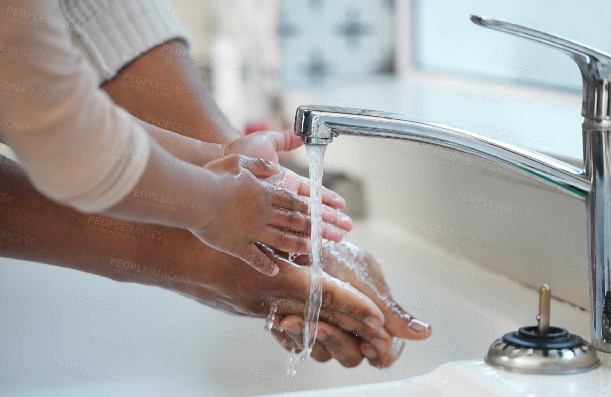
Input: What size is the curved faucet spout along its longest edge?
[A] 204 mm [B] 762 mm [C] 395 mm
Output: A
Input: Would a ruler show the sink drain stopper as wider than 200 mm?
[A] Yes [B] No
Output: B
Input: Find the distance between the curved faucet spout and the camera.
[A] 594 mm [B] 1115 mm
Output: A
